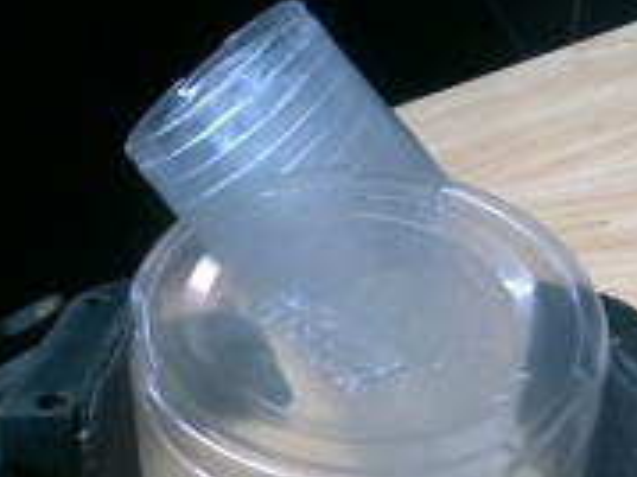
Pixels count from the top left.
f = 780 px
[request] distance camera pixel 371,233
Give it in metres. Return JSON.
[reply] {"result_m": 0.094}
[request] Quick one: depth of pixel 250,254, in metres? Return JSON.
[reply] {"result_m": 0.089}
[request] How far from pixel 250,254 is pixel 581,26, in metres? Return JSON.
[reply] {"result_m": 1.649}
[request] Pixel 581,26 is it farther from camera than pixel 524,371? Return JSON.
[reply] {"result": true}
